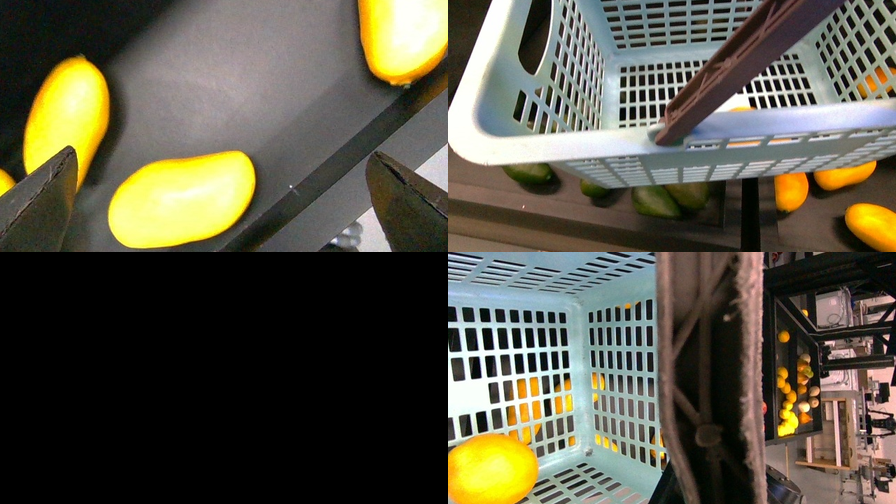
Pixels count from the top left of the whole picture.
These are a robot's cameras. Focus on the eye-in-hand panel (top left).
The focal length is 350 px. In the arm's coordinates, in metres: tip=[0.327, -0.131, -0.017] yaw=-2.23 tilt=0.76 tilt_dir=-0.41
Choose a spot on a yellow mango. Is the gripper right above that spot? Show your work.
Yellow mango: pixel (182, 198)
Where the gripper would land: (251, 160)
Offset right in the image ≈ -0.042 m
Offset up in the image ≈ -0.025 m
Image right, in the arm's axes = (cos(yaw), sin(yaw)) = (cos(-2.23), sin(-2.23)) = (-0.612, -0.790)
Image up, in the arm's axes = (-sin(yaw), cos(yaw)) = (0.790, -0.612)
Move = offset right × image right + offset up × image up = -0.042 × (-0.612, -0.790) + (-0.025) × (0.790, -0.612) = (0.006, 0.048) m
New position = tip + move = (0.327, -0.131) + (0.006, 0.048) = (0.333, -0.083) m
Length of the move = √(0.006² + 0.048²) = 0.048 m
Lined up (within 0.02 m)? 0.048 ≥ 0.02, so no
